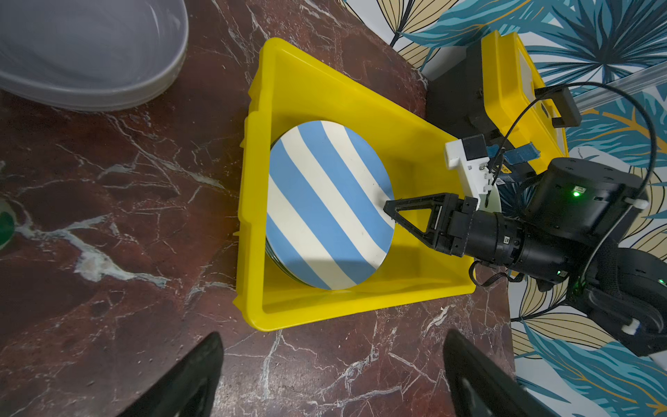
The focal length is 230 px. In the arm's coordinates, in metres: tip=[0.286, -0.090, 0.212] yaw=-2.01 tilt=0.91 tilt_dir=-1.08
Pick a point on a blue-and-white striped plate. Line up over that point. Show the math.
Blue-and-white striped plate: at (330, 228)
Where the gripper would land: (247, 307)
Gap right in the picture ≈ 0.116 m
Gap up in the picture ≈ 0.070 m
Picture right, in the arm's axes = (cos(yaw), sin(yaw)) = (cos(-2.01), sin(-2.01)) = (-0.425, -0.905)
Picture up, in the arm's axes = (-sin(yaw), cos(yaw)) = (0.905, -0.425)
Move = gap right × picture right + gap up × picture up = 0.116 × (-0.425, -0.905) + 0.070 × (0.905, -0.425) = (0.014, -0.135) m
Target = tip + move = (0.286, -0.090) + (0.014, -0.135) = (0.300, -0.225) m
Length of the move = √(0.014² + (-0.135)²) = 0.136 m
Lined up already (within 0.02 m)? 0.136 ≥ 0.02, so no
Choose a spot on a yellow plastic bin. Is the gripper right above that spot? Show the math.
Yellow plastic bin: at (299, 91)
Where the gripper would land: (247, 307)
Gap right in the picture ≈ 0.054 m
Gap up in the picture ≈ 0.212 m
Picture right, in the arm's axes = (cos(yaw), sin(yaw)) = (cos(-2.01), sin(-2.01)) = (-0.425, -0.905)
Picture up, in the arm's axes = (-sin(yaw), cos(yaw)) = (0.905, -0.425)
Move = gap right × picture right + gap up × picture up = 0.054 × (-0.425, -0.905) + 0.212 × (0.905, -0.425) = (0.169, -0.139) m
Target = tip + move = (0.286, -0.090) + (0.169, -0.139) = (0.455, -0.229) m
Length of the move = √(0.169² + (-0.139)²) = 0.219 m
Lined up (within 0.02 m)? 0.219 ≥ 0.02, so no
